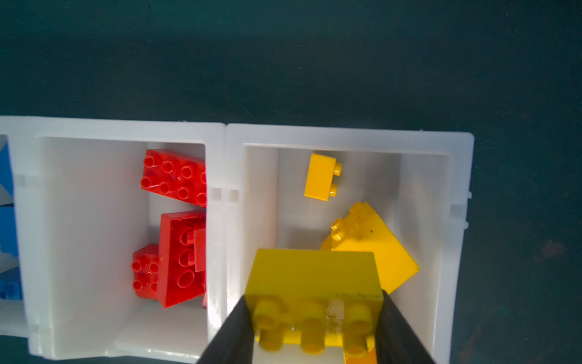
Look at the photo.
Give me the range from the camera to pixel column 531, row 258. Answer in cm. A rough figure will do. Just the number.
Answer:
17
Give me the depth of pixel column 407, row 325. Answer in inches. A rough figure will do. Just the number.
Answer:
3
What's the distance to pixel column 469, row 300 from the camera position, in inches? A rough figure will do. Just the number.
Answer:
7
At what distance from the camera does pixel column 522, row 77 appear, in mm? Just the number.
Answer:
157
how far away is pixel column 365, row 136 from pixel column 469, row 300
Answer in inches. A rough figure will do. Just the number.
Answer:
7
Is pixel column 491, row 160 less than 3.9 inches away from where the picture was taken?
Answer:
No.
